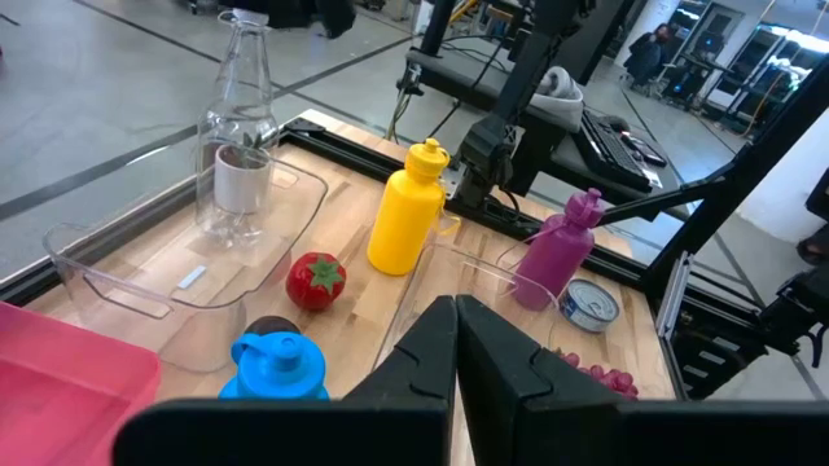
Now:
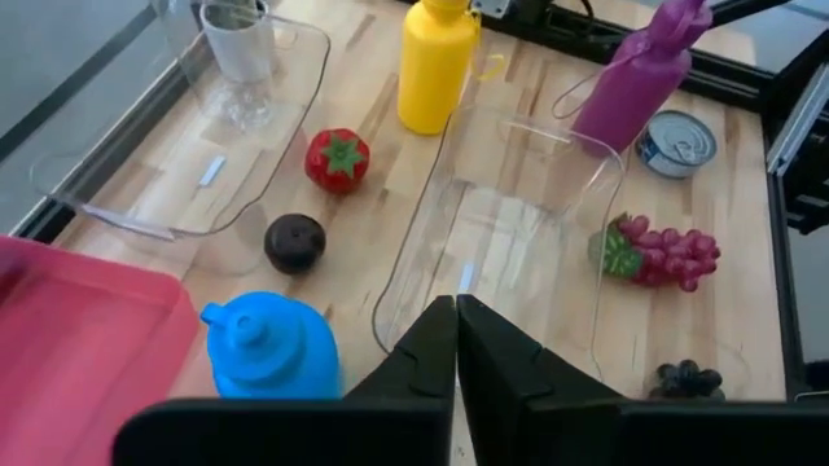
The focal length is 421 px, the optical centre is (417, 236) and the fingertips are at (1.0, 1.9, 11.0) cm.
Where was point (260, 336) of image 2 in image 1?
[295, 359]
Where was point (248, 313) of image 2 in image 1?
[289, 337]
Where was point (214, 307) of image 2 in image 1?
[250, 335]
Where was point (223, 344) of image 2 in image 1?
[257, 365]
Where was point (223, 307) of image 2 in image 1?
[260, 334]
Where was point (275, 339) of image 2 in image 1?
[304, 367]
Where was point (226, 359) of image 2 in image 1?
[258, 378]
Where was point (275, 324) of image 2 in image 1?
[305, 354]
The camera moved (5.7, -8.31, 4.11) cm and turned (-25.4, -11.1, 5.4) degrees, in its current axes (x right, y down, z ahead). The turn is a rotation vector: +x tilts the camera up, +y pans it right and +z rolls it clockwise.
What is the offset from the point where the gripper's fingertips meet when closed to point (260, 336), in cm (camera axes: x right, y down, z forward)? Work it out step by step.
Match in image 1: (295, 359)
Lens distortion: small
Corrected for the turn = (295, 359) rotated by (25.4, 11.1, -5.4) degrees = (386, 174)
Disparity in y = 174 - 336 = -162 px
Pixels from centre = 174 - 236 = -62 px
Depth = (focal length * move down - pixels from centre * move ahead) / disparity = (421 * (-8.31) - (-62) * 4.11) / (-162) = (-3498.51 - (-254.82)) / (-162) = -3243.69 / (-162) = 20.0 cm
Right of the camera = (x - centre x) * depth / focal length = (260 - 417) * 20.0 / 421 = -7.5 cm
Down from the camera = (y - centre y) * depth / focal length = (336 - 236) * 20.0 / 421 = 4.8 cm
Offset = (right, down, depth) - fingertips = (-7.5, 4.8, 20.0) - (1.0, 1.9, 11.0) = (-8.5, 2.9, 9.0) cm
Between the fingers? no
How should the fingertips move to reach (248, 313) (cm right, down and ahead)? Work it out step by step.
Match in image 1: (289, 337)
Lens distortion: small
Corrected for the turn = (289, 337) rotated by (25.4, 11.1, -5.4) degrees = (377, 154)
Disparity in y = 154 - 313 = -159 px
Pixels from centre = 154 - 236 = -82 px
Depth = (focal length * move down - pixels from centre * move ahead) / disparity = (421 * (-8.31) - (-82) * 4.11) / (-159) = (-3498.51 - (-337.02)) / (-159) = -3161.49 / (-159) = 19.9 cm
Right of the camera = (x - centre x) * depth / focal length = (248 - 417) * 19.9 / 421 = -8.0 cm
Down from the camera = (y - centre y) * depth / focal length = (313 - 236) * 19.9 / 421 = 3.6 cm
Offset = (right, down, depth) - fingertips = (-8.0, 3.6, 19.9) - (1.0, 1.9, 11.0) = (-9.0, 1.7, 8.9) cm
Between the fingers? no
